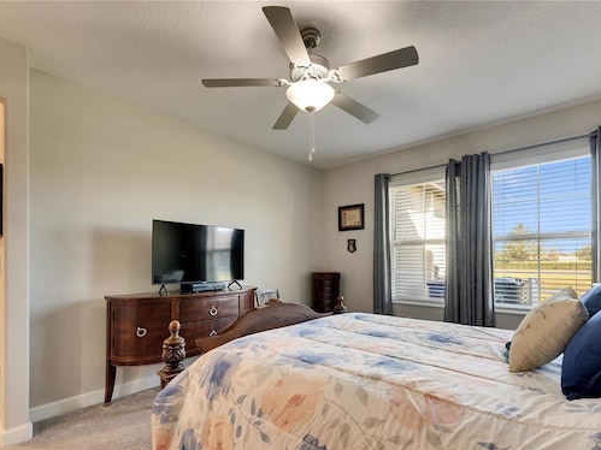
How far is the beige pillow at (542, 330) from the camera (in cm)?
120.9
